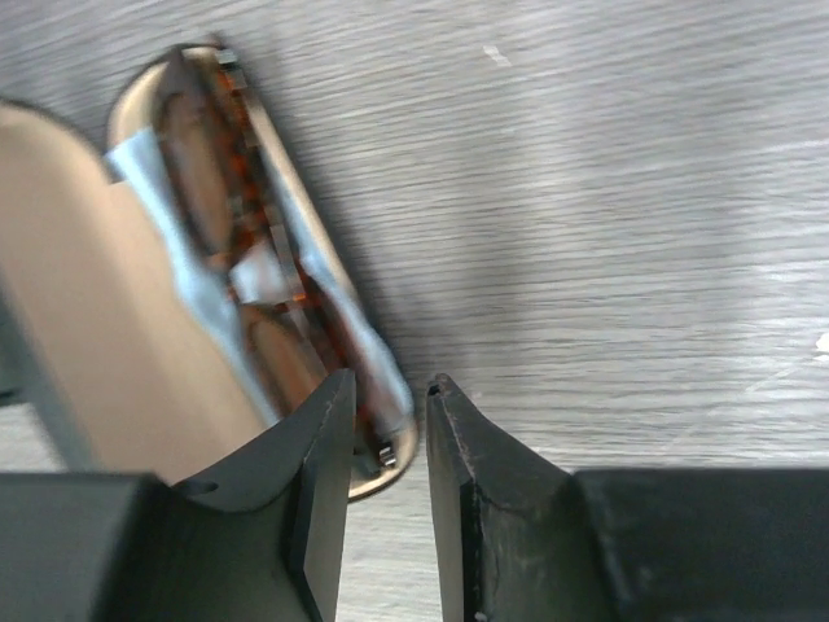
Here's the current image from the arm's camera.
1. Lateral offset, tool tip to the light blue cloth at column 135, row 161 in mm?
left 80 mm
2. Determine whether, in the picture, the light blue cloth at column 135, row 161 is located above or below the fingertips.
above
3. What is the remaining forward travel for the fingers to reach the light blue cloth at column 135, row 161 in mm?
71 mm
